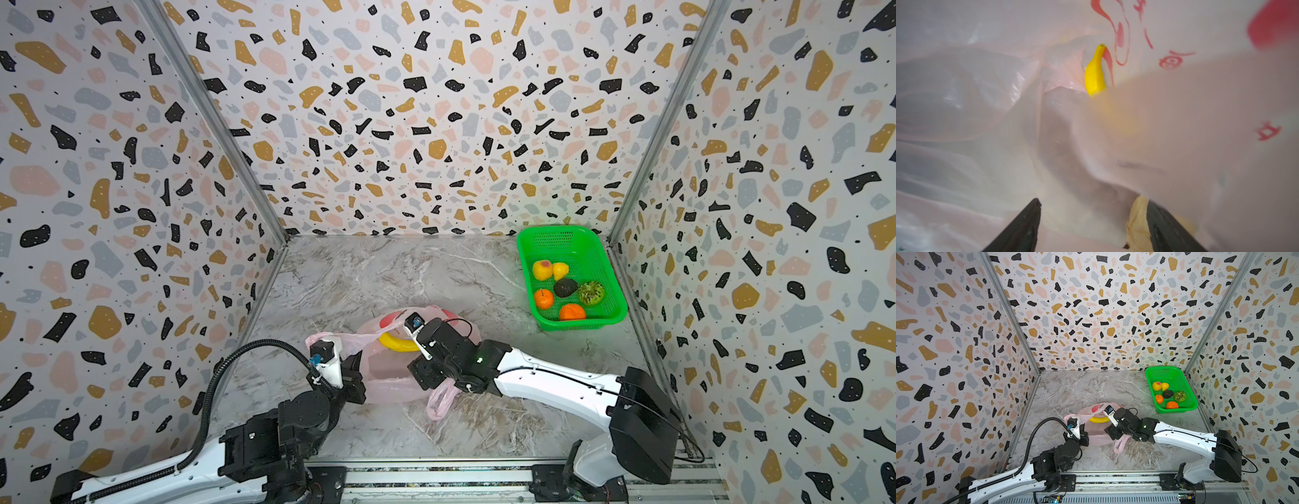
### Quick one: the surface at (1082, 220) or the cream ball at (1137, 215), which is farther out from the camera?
The surface at (1082, 220)

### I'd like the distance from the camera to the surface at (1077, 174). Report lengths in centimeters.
Roughly 23.2 cm

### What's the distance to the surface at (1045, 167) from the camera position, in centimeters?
Roughly 23.6 cm

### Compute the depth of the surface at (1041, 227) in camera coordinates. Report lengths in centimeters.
Roughly 21.2 cm

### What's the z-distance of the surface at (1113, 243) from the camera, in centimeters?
Roughly 20.4 cm

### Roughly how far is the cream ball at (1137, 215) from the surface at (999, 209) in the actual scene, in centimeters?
Roughly 21.0 cm

